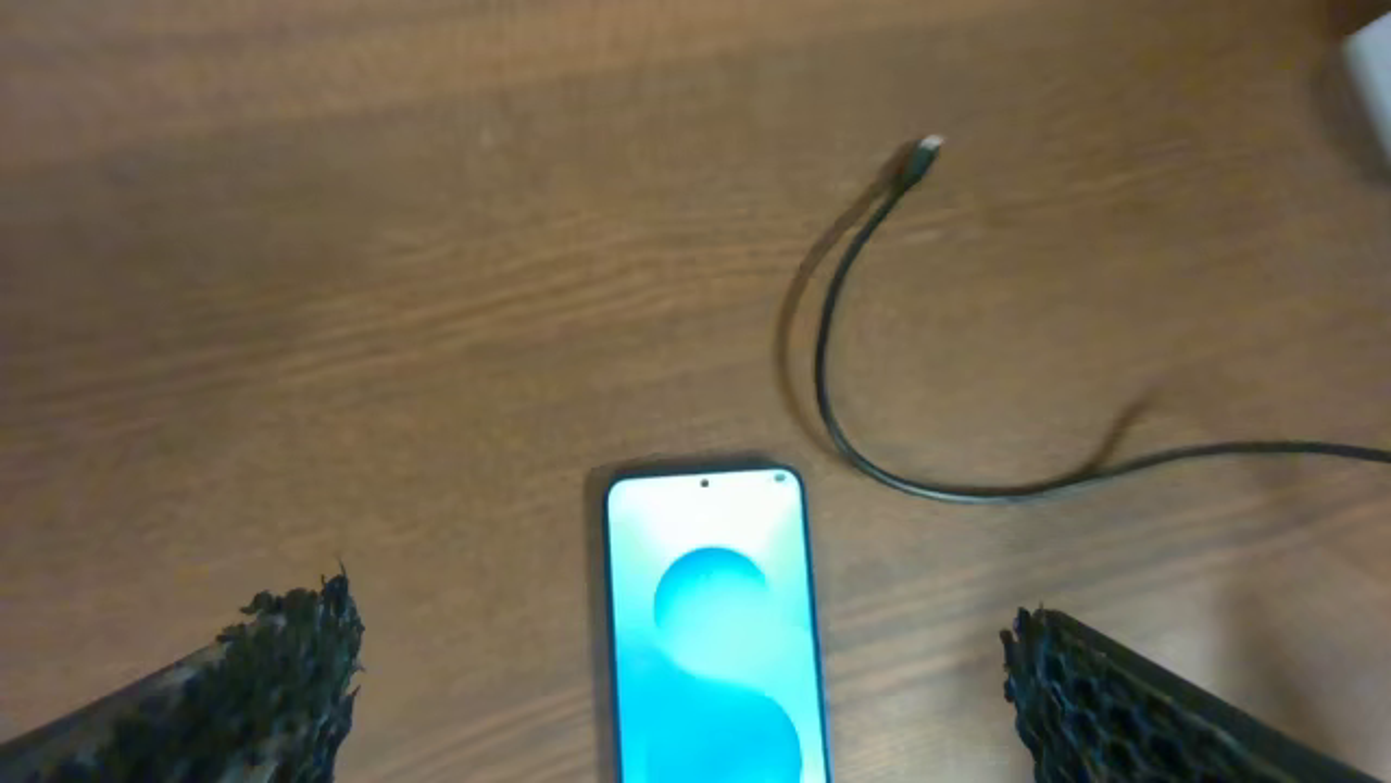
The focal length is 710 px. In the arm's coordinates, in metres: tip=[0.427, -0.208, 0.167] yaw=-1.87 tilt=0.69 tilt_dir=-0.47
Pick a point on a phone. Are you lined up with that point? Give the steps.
Phone: pixel (707, 547)
Going straight down, the gripper lands at: (630, 584)
Offset right in the image ≈ 0.028 m
Offset up in the image ≈ 0.014 m
Image right, in the arm's axes = (cos(yaw), sin(yaw)) = (cos(-1.87), sin(-1.87)) = (-0.295, -0.956)
Image up, in the arm's axes = (-sin(yaw), cos(yaw)) = (0.956, -0.295)
Move = offset right × image right + offset up × image up = 0.028 × (-0.295, -0.956) + 0.014 × (0.956, -0.295) = (0.005, -0.031) m
New position = tip + move = (0.427, -0.208) + (0.005, -0.031) = (0.432, -0.239) m
Distance to move = √(0.005² + (-0.031)²) = 0.031 m
Lined up (within 0.02 m)? 0.031 ≥ 0.02, so no
